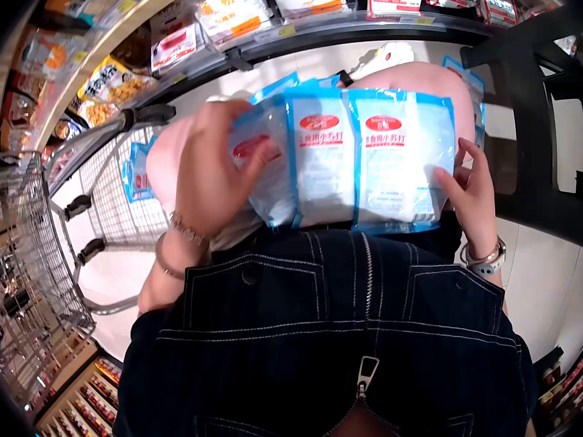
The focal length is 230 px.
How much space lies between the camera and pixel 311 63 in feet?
1.418

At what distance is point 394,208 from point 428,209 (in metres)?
0.048

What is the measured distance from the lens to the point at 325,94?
225 millimetres

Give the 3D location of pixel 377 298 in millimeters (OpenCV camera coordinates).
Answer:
(63, 59, 150)

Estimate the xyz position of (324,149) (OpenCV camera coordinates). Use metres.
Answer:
(0.038, -0.081, 0.251)

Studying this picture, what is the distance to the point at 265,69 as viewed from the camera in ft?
1.500

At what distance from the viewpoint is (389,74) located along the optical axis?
24.7cm

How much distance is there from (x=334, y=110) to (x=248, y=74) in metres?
0.361

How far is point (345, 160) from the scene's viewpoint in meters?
0.258

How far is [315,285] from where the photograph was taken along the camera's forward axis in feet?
0.534

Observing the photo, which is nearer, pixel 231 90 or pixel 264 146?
pixel 264 146

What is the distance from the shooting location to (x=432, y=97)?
0.654ft

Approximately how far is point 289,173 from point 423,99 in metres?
0.188

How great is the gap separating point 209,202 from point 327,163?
0.487 feet

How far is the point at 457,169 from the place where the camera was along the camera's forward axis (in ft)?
0.751

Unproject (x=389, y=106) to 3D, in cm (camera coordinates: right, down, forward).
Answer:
(10.8, -12.6, 21.2)

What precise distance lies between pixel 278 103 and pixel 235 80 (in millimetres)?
355

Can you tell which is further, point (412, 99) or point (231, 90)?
point (231, 90)

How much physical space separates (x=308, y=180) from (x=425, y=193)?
0.150m

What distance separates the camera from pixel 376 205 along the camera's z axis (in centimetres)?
26.5
